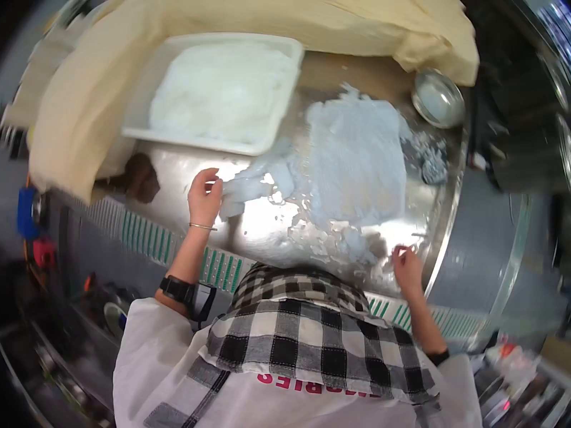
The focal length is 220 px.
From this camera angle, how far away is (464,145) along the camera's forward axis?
424 millimetres

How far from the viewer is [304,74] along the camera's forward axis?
1.661 ft

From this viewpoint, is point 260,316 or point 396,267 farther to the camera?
point 396,267

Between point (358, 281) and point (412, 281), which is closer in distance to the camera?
point (412, 281)

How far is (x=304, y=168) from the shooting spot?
1.634 ft

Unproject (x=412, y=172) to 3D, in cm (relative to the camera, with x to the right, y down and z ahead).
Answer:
(32.1, -10.8, 48.6)

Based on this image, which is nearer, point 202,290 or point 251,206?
point 202,290

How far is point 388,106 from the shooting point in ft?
1.558

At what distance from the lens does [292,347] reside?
0.569 feet

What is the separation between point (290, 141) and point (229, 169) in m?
0.155

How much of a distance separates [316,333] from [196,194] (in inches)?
11.80

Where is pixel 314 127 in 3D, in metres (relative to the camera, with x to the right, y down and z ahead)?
(0.066, -0.203, 0.486)

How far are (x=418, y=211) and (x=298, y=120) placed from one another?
1.252ft

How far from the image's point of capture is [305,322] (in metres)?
0.206

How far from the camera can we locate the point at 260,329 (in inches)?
7.51

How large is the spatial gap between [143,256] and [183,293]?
120.5cm

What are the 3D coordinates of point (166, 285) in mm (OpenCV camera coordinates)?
(-201, 117, 315)

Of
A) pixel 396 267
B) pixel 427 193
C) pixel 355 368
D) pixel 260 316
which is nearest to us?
pixel 355 368

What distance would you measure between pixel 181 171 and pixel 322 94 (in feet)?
1.347

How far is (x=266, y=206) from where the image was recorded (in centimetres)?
50.5

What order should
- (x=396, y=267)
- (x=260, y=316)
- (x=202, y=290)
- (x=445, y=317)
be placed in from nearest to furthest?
(x=260, y=316)
(x=202, y=290)
(x=396, y=267)
(x=445, y=317)

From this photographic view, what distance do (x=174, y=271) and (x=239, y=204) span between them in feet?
0.742

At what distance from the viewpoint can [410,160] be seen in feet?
1.590
